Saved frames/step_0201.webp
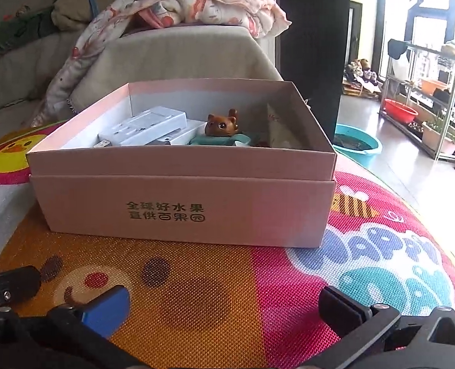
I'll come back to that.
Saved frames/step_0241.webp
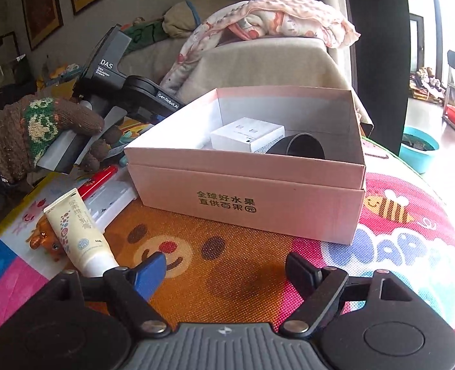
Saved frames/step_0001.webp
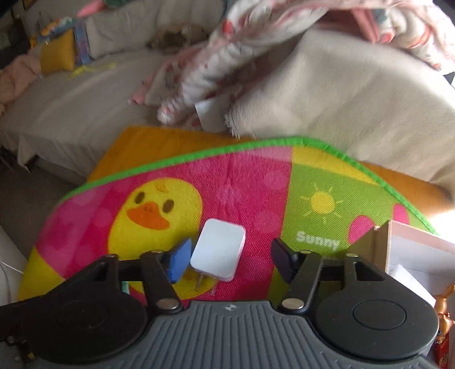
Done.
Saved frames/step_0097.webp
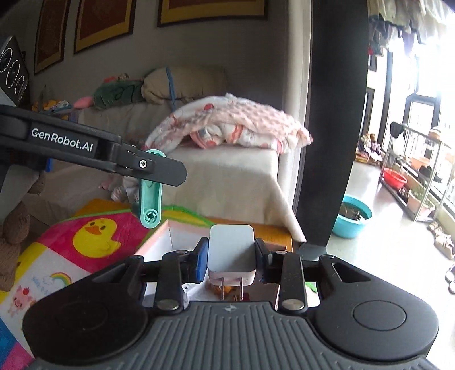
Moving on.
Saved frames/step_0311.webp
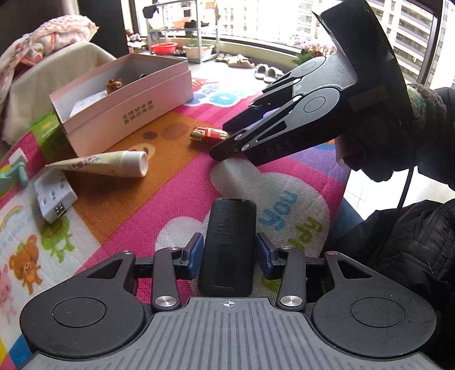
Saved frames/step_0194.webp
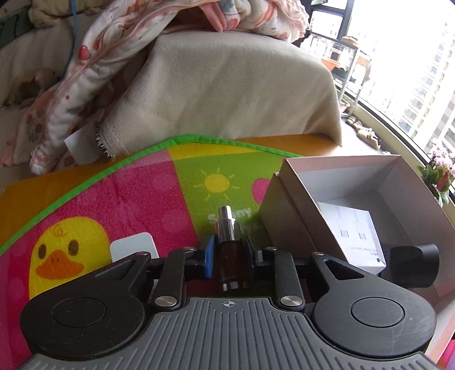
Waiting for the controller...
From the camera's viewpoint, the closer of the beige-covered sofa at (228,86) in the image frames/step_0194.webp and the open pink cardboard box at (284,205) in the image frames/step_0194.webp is the open pink cardboard box.
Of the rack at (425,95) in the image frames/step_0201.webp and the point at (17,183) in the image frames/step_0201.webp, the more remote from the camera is the rack at (425,95) in the image frames/step_0201.webp.
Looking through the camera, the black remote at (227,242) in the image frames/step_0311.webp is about 14.1 cm away.
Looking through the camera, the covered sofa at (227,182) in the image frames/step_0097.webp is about 42.7 cm away.
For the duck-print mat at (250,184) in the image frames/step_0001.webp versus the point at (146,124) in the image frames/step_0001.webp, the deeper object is the point at (146,124) in the image frames/step_0001.webp.
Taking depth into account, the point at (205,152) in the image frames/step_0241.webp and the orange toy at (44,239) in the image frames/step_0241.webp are 17.4 cm apart.
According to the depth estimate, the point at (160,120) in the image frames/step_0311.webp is 28.1 cm from the camera.
